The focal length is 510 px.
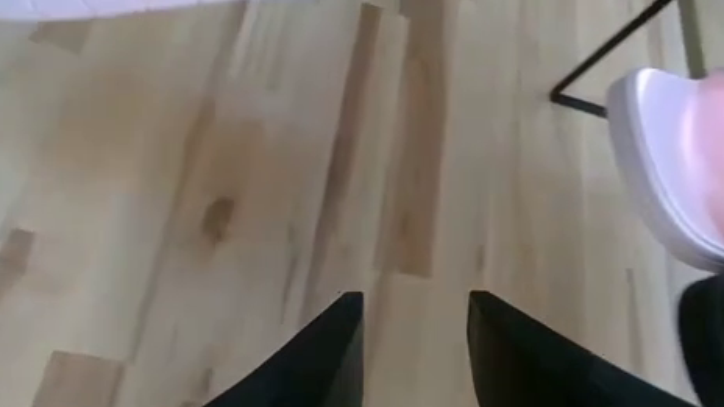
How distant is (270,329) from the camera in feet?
1.048

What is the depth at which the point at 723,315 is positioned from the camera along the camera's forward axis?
0.657 feet

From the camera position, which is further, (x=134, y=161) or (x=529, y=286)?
(x=529, y=286)

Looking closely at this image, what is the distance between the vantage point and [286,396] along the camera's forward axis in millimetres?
61

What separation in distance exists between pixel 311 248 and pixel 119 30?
0.208 metres

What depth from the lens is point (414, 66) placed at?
43.5cm

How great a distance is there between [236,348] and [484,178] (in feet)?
0.763

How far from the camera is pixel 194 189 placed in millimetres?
340

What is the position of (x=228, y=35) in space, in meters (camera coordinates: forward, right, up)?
(0.393, -0.101, 0.128)

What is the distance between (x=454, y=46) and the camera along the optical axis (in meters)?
0.457

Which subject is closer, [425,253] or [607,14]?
[425,253]

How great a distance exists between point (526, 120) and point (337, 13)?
188 millimetres

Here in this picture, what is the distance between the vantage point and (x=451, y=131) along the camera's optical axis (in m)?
0.420

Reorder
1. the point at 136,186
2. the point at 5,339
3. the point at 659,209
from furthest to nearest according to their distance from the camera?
the point at 136,186, the point at 5,339, the point at 659,209

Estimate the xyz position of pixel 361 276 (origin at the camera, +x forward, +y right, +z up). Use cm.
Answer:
(35.1, 0.0, -5.1)

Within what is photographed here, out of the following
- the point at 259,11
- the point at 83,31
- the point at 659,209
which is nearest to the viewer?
the point at 659,209

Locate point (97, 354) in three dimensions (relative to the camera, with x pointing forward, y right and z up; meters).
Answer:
(0.287, -0.151, -0.086)

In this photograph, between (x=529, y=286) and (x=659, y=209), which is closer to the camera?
(x=659, y=209)

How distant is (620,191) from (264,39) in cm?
33.4

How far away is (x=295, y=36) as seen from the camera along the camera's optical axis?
411mm

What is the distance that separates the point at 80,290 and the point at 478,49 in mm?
372

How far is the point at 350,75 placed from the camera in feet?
1.354

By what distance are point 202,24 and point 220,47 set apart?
0.077 ft
